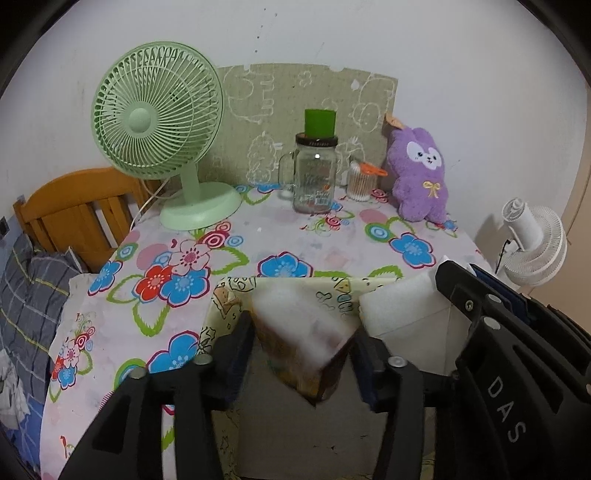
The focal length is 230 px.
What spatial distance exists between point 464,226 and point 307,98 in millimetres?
617

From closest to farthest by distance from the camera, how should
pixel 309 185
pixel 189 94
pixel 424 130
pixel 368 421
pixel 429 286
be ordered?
pixel 429 286 < pixel 368 421 < pixel 189 94 < pixel 309 185 < pixel 424 130

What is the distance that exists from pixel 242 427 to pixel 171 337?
0.129 meters

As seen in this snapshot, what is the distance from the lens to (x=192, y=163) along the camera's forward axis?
0.291 m

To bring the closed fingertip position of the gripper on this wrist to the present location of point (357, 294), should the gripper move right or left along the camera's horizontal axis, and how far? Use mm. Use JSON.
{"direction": "right", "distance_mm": 44}

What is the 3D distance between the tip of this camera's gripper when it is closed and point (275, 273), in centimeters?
17.1

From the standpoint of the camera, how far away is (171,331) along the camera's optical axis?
22.3 centimetres

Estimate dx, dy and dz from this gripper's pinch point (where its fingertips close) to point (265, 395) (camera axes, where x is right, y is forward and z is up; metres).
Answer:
(-0.029, 0.043, -0.086)

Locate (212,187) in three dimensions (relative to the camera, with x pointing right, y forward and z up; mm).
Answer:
(-184, 448, 151)

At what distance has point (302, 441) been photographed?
14.3cm

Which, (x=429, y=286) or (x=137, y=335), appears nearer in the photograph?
(x=429, y=286)

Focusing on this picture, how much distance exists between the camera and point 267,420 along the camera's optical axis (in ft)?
0.509

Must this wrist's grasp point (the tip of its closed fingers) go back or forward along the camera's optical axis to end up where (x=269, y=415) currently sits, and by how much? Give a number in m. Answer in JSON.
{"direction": "forward", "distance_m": 0.028}

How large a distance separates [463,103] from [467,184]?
24.1cm

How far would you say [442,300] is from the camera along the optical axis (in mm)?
107

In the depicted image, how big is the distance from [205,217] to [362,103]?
39.8cm

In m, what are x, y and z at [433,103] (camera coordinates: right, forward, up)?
(0.319, 0.371, 0.365)

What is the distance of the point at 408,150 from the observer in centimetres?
38.6

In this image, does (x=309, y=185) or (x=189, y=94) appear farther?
(x=309, y=185)

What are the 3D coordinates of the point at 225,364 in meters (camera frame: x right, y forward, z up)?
(-0.027, 0.076, -0.040)

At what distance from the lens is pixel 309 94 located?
38.3cm

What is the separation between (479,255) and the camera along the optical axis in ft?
1.126

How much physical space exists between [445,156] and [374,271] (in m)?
0.425

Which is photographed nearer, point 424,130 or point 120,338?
point 120,338

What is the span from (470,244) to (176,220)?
576 millimetres

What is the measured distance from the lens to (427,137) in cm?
39.9

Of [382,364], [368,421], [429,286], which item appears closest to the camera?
[382,364]
